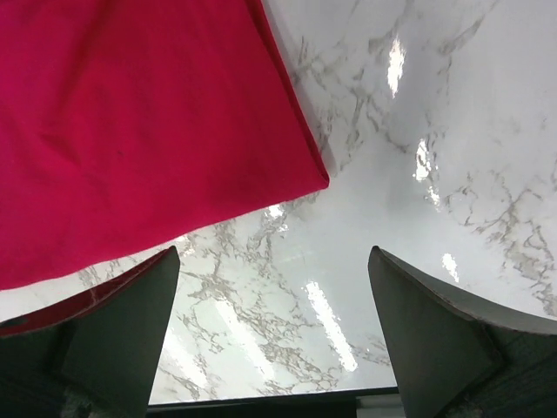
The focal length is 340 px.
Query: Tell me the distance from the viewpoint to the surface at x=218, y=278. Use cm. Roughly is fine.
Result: around 21 cm
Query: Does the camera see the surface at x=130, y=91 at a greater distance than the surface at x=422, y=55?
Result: yes
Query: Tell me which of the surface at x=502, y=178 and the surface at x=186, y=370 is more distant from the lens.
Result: the surface at x=186, y=370
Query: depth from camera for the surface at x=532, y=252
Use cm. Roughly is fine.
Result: around 17 cm
